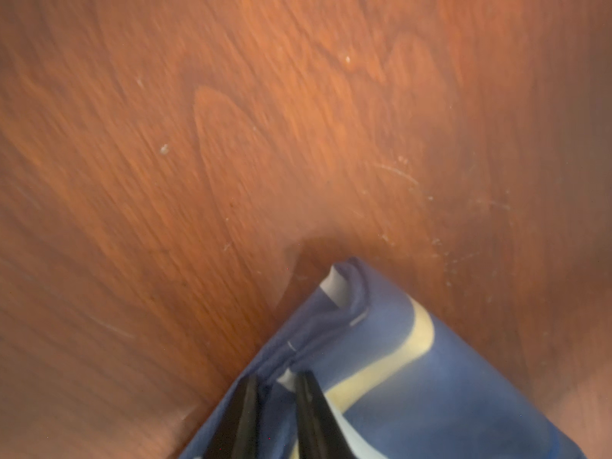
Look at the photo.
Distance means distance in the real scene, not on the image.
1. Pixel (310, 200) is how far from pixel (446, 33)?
A straight line from pixel (446, 33) to pixel (310, 200) would be 2.7 inches long.
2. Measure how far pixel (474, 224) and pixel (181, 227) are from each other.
Measured point to point, pixel (474, 224) and pixel (181, 227) are 4.5 inches apart.
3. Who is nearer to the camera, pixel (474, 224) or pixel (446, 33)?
From the camera's viewpoint, the closer of pixel (474, 224) and pixel (446, 33) is pixel (446, 33).
